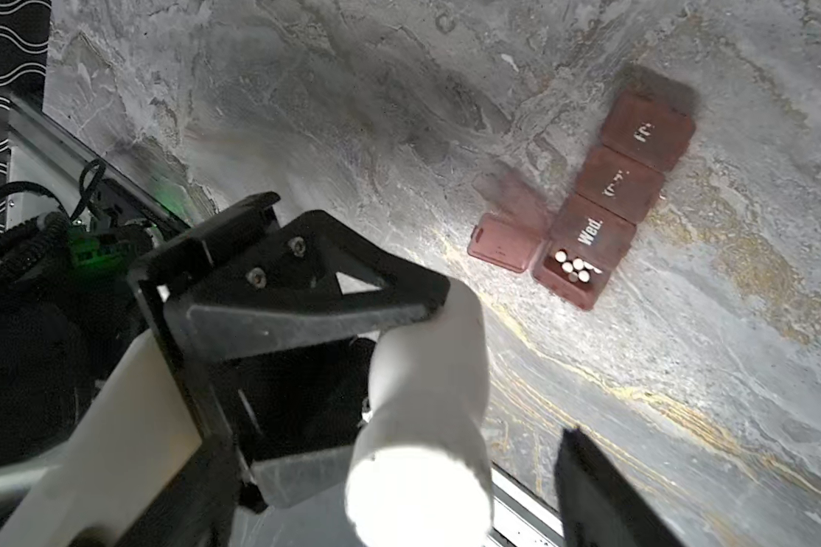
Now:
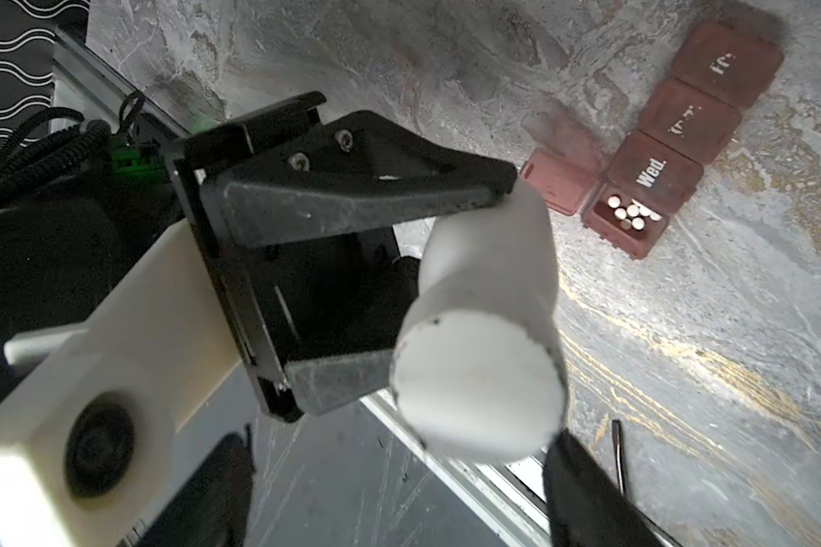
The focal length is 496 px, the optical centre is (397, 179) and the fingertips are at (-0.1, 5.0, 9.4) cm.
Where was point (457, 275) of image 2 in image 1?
[395, 401]
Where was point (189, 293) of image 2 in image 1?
[156, 406]
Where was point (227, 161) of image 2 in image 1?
[188, 274]
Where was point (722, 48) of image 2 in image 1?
[642, 118]
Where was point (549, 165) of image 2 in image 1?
[498, 228]
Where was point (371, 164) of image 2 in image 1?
[324, 265]
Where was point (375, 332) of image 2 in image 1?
[334, 427]
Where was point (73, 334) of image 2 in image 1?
[47, 470]
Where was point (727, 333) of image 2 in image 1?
[670, 375]
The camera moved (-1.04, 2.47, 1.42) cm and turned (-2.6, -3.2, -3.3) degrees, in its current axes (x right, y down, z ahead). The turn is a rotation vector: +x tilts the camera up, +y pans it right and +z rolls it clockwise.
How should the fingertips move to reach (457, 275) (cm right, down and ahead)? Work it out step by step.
In image 1: (395, 401)
Lens distortion: small, but non-square pixels can throw off triangulation
Estimated depth: about 9.8 cm
Right of the camera = (x - centre x) * depth / focal length = (457 - 397) * 9.8 / 496 = 1.2 cm
Down from the camera = (y - centre y) * depth / focal length = (275 - 179) * 9.8 / 496 = 1.9 cm
Offset = (right, down, depth) - fingertips = (1.2, 1.9, 9.8) - (-0.1, 5.0, 9.4) = (1.3, -3.1, 0.4) cm
Would closing now pinch that exact spot? no
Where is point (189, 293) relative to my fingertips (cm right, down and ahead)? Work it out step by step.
In image 1: (156, 406)
Lens distortion: small, but non-square pixels can throw off triangulation
Estimated depth: about 15.7 cm
Right of the camera: about -6.6 cm
Down from the camera: about 3.4 cm
Offset = (right, down, depth) - fingertips = (-6.6, 3.4, 15.7) - (-0.1, 5.0, 9.4) = (-6.5, -1.6, 6.3) cm
Would closing now pinch that exact spot? no
